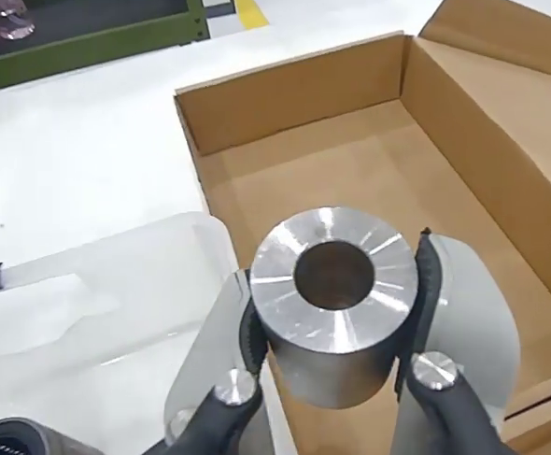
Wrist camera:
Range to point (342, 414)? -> 26.2 cm
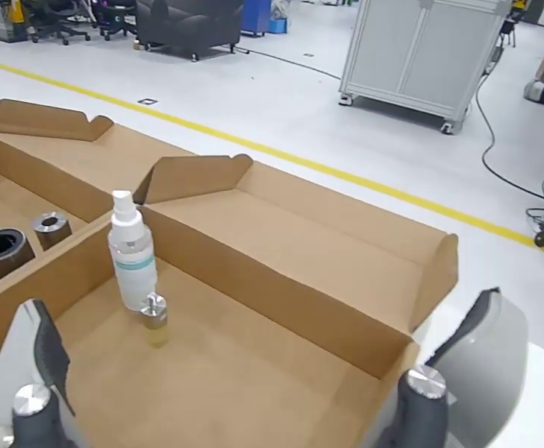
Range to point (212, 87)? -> 316.1 cm
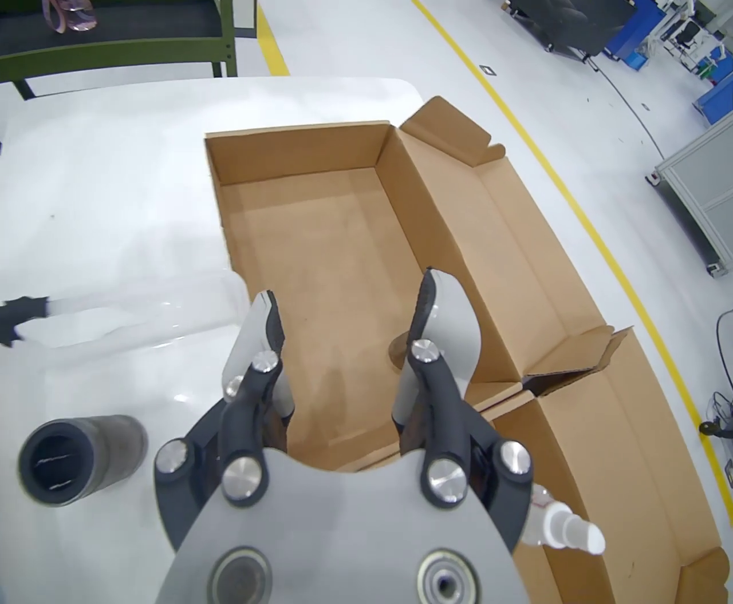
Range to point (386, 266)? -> 32.7 cm
